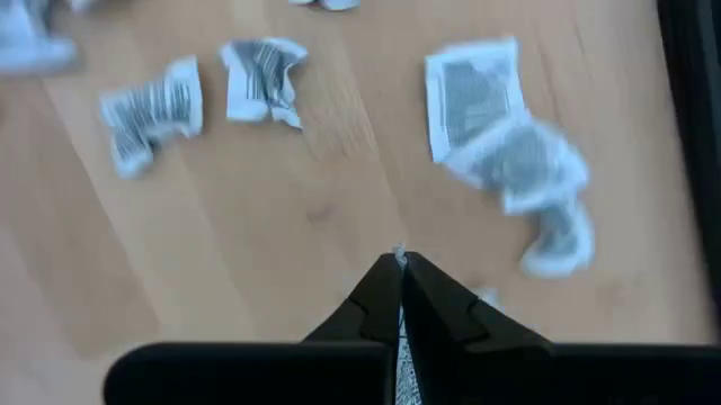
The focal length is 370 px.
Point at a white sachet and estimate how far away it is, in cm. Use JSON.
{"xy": [151, 111], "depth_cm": 16.6}
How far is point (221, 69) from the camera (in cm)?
17.4
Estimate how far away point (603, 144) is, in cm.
19.2
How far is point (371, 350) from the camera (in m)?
0.035
